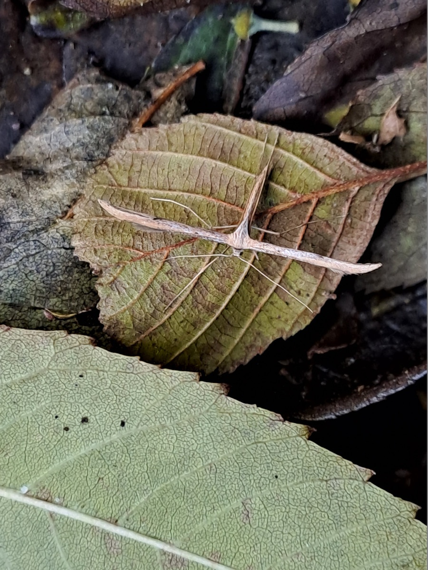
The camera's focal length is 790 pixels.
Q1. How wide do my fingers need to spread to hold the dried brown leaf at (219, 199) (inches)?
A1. 0.8

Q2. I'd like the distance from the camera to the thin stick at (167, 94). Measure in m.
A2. 0.068

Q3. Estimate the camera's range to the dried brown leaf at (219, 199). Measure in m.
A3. 0.065

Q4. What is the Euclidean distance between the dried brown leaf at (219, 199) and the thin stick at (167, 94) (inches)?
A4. 0.4

